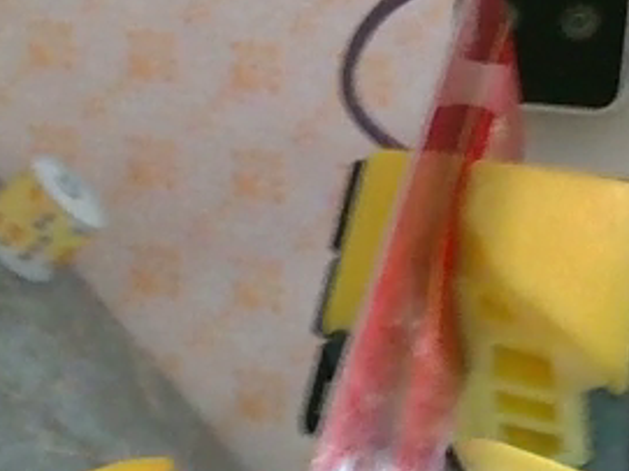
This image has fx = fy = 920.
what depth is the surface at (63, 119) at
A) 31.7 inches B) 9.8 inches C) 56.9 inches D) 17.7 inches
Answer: A)
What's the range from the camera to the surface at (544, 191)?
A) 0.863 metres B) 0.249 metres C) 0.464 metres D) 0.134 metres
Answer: D)
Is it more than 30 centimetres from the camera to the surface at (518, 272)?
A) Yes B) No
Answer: B)
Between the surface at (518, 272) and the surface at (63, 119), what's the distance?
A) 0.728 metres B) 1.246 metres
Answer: A)
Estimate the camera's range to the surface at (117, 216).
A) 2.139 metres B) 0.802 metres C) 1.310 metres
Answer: B)
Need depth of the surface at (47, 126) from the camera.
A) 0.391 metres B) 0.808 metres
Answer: B)
